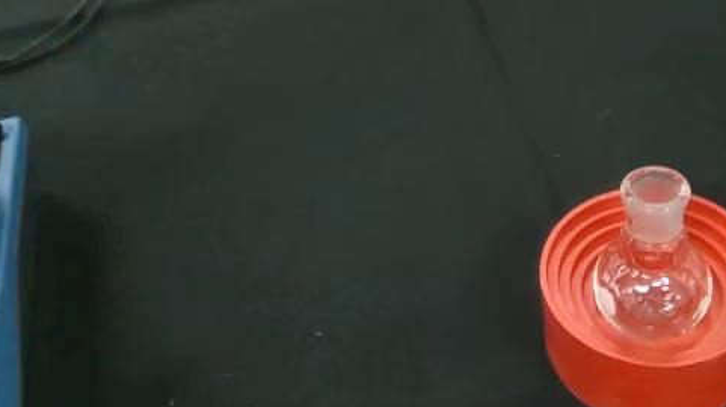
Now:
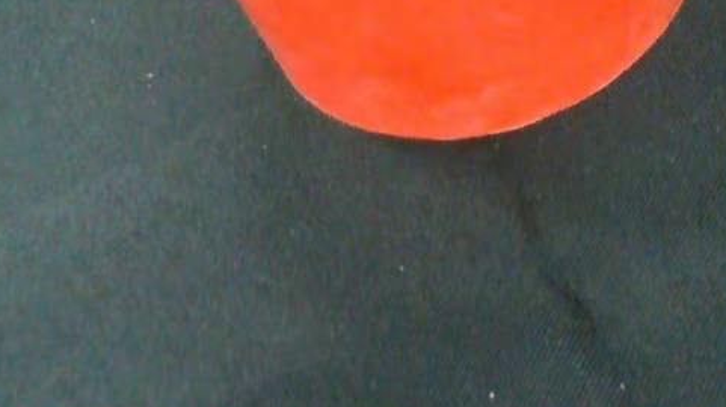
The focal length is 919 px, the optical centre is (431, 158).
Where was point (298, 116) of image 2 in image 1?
[562, 395]
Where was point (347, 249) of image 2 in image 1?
out of view
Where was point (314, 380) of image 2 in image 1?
out of view
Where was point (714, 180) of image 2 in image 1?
out of view
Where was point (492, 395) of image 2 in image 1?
out of view
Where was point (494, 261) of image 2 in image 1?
out of view
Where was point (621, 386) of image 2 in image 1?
out of view
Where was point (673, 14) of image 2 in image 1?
out of view
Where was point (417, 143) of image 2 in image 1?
out of view
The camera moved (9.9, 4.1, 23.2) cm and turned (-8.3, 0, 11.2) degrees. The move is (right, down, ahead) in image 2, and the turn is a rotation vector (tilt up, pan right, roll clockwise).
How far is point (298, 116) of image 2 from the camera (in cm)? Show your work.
In image 1: (562, 395)
Lens distortion: small
Without the rotation = (562, 395) rotated by (8.3, 0, -11.2) degrees = (589, 229)
Disparity in x = 589 - 298 = 291 px
Pixels from centre = 589 - 431 = 158 px
Depth = (focal length * move right - pixels from centre * move ahead) / disparity = (919 * 9.9 - 158 * 23.2) / 291 = (9098.1 - 3665.6) / 291 = 5432.5 / 291 = 18.7 cm
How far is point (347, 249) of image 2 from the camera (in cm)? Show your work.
In image 1: out of view, so can't triangulate
Estimated depth: about 17.0 cm
